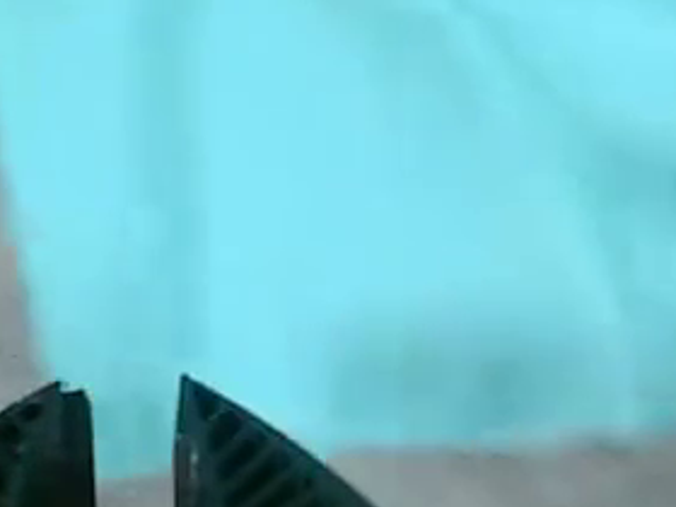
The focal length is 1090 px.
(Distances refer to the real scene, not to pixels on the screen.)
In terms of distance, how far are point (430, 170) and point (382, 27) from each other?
0.03 m

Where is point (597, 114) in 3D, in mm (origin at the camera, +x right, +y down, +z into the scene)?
(40, -22, 182)

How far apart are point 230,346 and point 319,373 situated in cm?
1.7

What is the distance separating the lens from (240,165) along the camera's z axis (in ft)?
0.60

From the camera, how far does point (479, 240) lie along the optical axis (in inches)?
7.58

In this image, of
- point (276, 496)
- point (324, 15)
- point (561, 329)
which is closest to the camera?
point (276, 496)

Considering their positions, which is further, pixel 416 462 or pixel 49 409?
pixel 416 462

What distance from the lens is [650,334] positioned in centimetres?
20.2

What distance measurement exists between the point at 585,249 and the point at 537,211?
1.1 cm

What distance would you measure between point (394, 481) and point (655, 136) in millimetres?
79

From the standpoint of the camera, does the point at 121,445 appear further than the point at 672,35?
Yes

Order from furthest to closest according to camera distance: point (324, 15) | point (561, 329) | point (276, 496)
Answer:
point (561, 329) > point (324, 15) > point (276, 496)

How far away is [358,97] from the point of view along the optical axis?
18.0 cm

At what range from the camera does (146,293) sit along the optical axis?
0.633ft

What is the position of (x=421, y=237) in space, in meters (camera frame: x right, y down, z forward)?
(0.014, -0.003, 0.192)

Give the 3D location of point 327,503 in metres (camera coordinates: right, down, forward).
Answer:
(-0.001, 0.025, 0.111)

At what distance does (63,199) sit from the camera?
0.602ft

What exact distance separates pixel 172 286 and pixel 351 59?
5.1cm

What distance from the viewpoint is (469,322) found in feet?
0.66

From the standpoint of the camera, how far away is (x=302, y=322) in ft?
0.65

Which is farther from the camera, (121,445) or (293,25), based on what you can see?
(121,445)

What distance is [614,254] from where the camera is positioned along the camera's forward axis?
19.5cm
